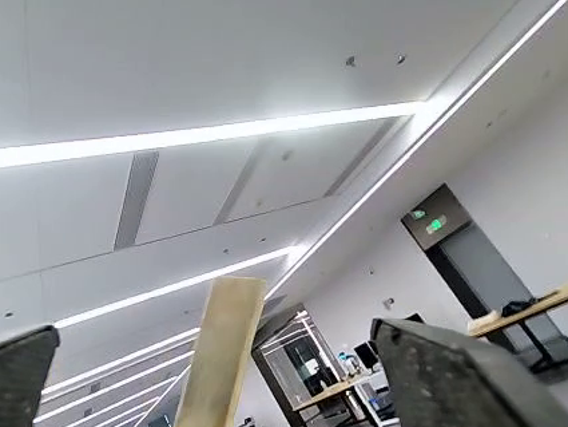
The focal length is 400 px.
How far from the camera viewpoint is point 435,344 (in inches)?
2.84

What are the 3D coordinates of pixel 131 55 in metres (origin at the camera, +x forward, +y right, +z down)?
(1.858, -0.674, -0.686)

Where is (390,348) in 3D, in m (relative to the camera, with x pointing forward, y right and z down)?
(0.085, 0.022, 0.028)

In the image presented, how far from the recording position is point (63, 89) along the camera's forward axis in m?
1.776

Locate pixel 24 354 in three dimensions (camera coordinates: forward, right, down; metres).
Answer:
(0.070, -0.050, 0.027)

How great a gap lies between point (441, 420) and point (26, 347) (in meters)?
0.078

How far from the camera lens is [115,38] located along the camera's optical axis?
1.765 meters

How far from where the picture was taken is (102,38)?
1730 millimetres

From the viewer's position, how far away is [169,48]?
1946 millimetres

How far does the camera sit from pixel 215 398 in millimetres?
140

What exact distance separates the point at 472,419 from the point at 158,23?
6.682 ft

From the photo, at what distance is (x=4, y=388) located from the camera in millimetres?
63

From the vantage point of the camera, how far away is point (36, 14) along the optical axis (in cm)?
152.3

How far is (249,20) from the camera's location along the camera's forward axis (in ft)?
6.886

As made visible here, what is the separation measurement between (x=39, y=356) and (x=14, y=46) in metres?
1.880
